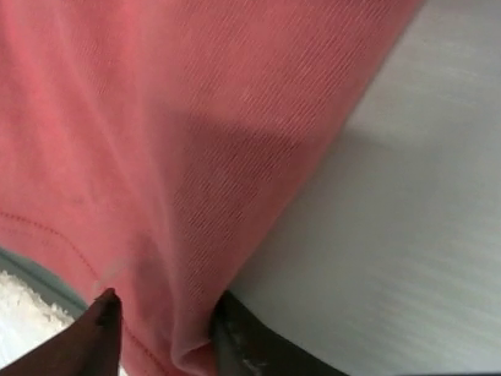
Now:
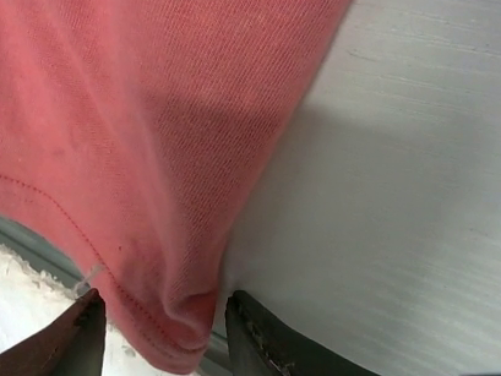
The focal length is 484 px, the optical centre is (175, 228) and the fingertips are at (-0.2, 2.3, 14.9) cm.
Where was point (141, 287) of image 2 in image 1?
[152, 334]
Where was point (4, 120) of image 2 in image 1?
[25, 169]
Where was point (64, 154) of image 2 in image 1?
[83, 203]
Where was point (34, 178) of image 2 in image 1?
[52, 221]
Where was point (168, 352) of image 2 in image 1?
out of view
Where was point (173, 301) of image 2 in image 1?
[180, 353]
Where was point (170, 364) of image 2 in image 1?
out of view
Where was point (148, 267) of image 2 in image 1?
[159, 317]
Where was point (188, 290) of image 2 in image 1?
[192, 343]
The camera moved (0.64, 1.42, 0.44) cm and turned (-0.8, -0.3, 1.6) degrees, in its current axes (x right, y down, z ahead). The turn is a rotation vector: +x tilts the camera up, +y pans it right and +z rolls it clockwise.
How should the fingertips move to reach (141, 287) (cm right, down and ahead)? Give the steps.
Same point in image 1: (152, 334)
Lens distortion: small
Corrected for the turn = (152, 334) rotated by (0.8, 0.3, -1.6) degrees = (157, 327)
Shift in y = 327 - 287 = 40 px
Pixels from centre = 327 - 228 = 99 px
Depth = (focal length · move down - pixels from centre · move ahead) / shift = (484 · 1.42 - 99 · 0.44) / 40 = (687.28 - 43.56) / 40 = 643.72 / 40 = 16.1 cm
Right of the camera = (x - centre x) · depth / focal length = (141 - 175) · 16.1 / 484 = -1.1 cm
Down from the camera = (y - centre y) · depth / focal length = (287 - 228) · 16.1 / 484 = 2.0 cm
Offset = (right, down, depth) - fingertips = (-1.1, 2.0, 16.1) - (-0.2, 2.3, 14.9) = (-0.9, -0.3, 1.2) cm
Is that point where the fingertips would close? maybe
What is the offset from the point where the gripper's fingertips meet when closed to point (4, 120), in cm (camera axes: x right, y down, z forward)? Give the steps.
Same point in image 1: (25, 169)
Lens distortion: small
Corrected for the turn = (25, 169) rotated by (0.8, 0.3, -1.6) degrees = (26, 166)
Shift in y = 166 - 120 = 46 px
Pixels from centre = 166 - 228 = -62 px
Depth = (focal length · move down - pixels from centre · move ahead) / shift = (484 · 1.42 - (-62) · 0.44) / 46 = (687.28 - (-27.28)) / 46 = 714.56 / 46 = 15.5 cm
Right of the camera = (x - centre x) · depth / focal length = (4 - 175) · 15.5 / 484 = -5.5 cm
Down from the camera = (y - centre y) · depth / focal length = (120 - 228) · 15.5 / 484 = -3.5 cm
Offset = (right, down, depth) - fingertips = (-5.5, -3.5, 15.5) - (-0.2, 2.3, 14.9) = (-5.3, -5.8, 0.6) cm
Is that point where the fingertips would close? no
